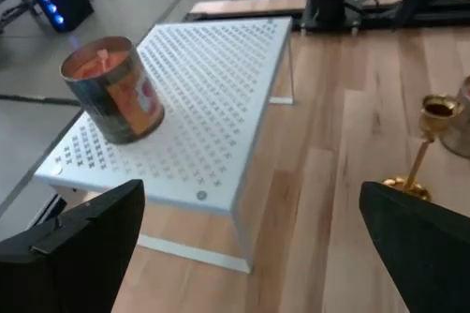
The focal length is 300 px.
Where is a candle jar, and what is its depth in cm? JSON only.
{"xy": [125, 111], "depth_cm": 30.1}
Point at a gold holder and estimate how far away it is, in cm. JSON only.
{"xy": [442, 108], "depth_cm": 27.7}
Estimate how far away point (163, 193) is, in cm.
27.6
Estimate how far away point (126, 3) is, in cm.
344.4
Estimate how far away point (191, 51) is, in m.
0.436
